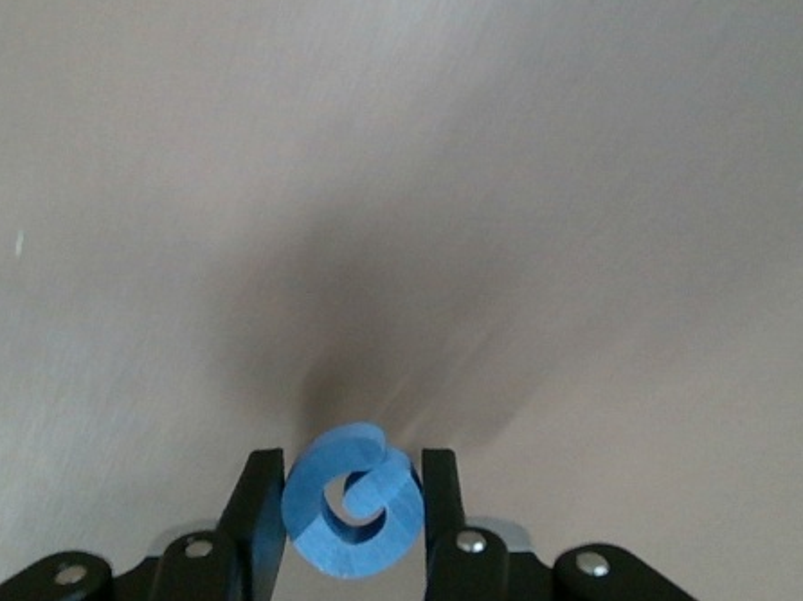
<question>Confirm or deny: the blue curled letter is wider than 7 centimeters. Yes or no?</question>
<answer>No.</answer>
